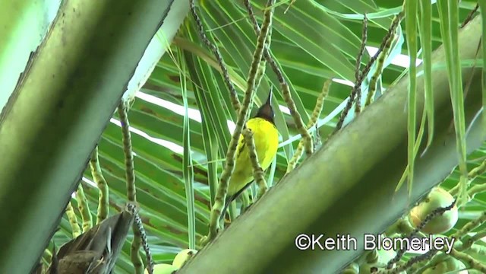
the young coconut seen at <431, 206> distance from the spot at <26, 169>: 43.4 centimetres
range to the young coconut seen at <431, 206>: 107.8 centimetres
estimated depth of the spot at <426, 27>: 79.6 centimetres
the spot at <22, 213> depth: 85.3 centimetres
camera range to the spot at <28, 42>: 95.6 centimetres
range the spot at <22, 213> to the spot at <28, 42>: 18.0 centimetres
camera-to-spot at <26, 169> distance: 84.7 centimetres
